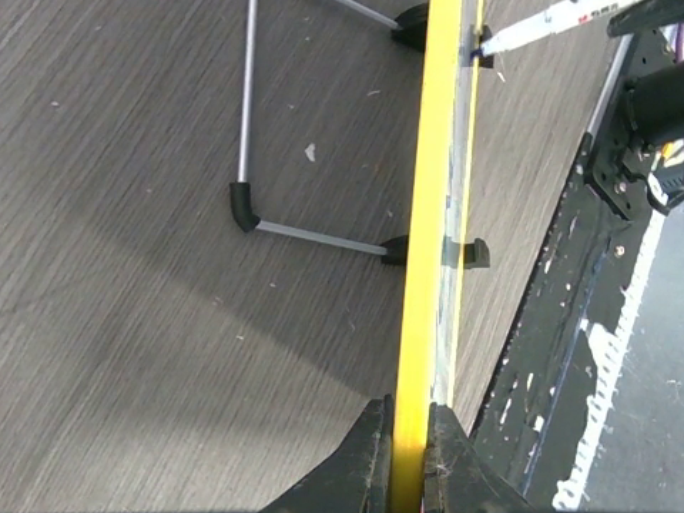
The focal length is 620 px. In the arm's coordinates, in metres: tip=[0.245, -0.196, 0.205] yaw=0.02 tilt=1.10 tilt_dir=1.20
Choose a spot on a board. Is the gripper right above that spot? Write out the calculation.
Board: at (452, 27)
Spot straight below the gripper: (174, 407)
Offset right in the image ~ -0.013 m (as if seen from straight overhead; perspective puts the point's pixel right of the landing spot)
Offset up in the image ~ 0.075 m
Image right, in the arm's axes = (cos(yaw), sin(yaw)) = (cos(0.02), sin(0.02)) = (1.000, 0.020)
Image up, in the arm's axes = (-sin(yaw), cos(yaw)) = (-0.020, 1.000)
Move = offset right * image right + offset up * image up = -0.013 * (1.000, 0.020) + 0.075 * (-0.020, 1.000) = (-0.014, 0.075) m
Target = tip + move = (0.245, -0.196) + (-0.014, 0.075) = (0.231, -0.121) m
Distance to move = sqrt((-0.014)**2 + 0.075**2) = 0.076 m
Lined up (within 0.02 m)? 0.076 >= 0.02, so no
